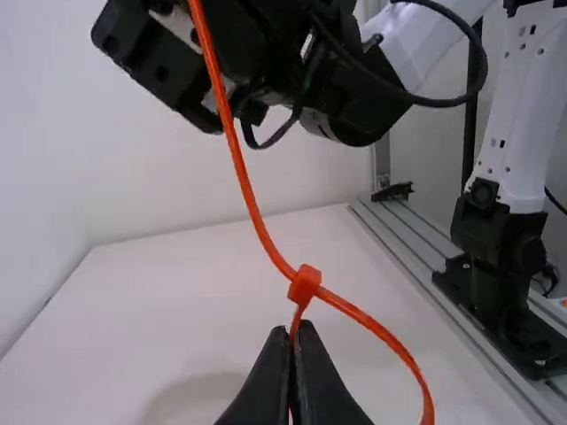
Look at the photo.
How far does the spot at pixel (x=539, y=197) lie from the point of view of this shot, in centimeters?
The depth is 35.7cm.
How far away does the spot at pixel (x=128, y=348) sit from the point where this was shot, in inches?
That's 20.4in.
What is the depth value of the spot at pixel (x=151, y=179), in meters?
Depth: 0.861m.
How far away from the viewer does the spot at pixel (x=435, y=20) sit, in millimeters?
I'd estimate 262mm.
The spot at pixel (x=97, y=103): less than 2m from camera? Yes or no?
yes
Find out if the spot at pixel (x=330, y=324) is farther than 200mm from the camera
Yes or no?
yes
